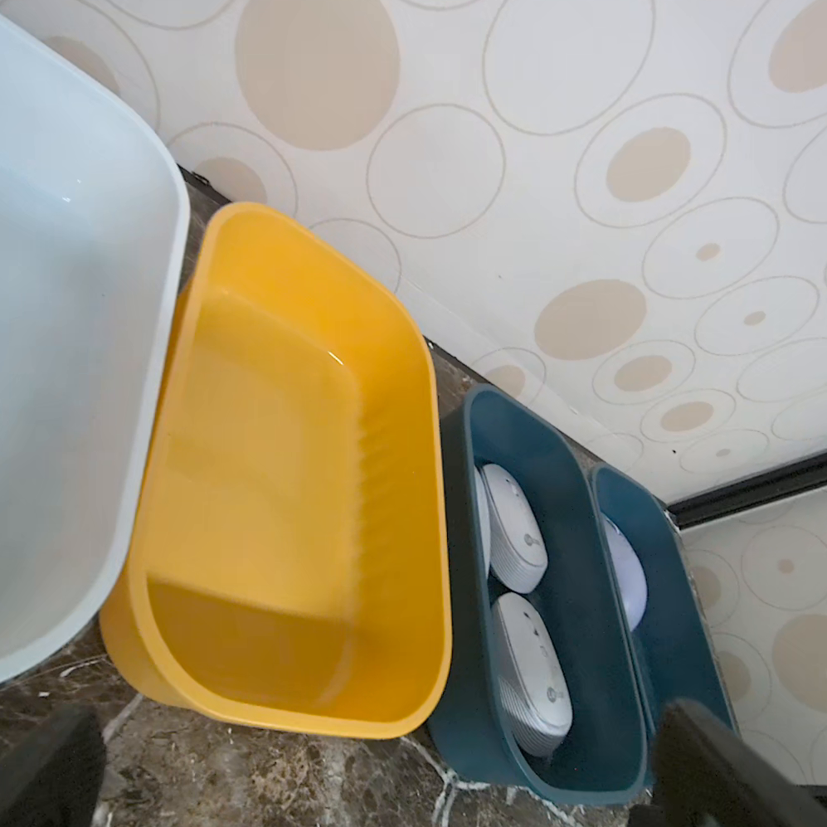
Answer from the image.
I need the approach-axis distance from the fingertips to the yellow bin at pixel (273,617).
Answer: Approx. 147 millimetres
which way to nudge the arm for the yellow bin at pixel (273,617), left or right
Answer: Left
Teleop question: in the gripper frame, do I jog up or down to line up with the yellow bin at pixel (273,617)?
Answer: Down
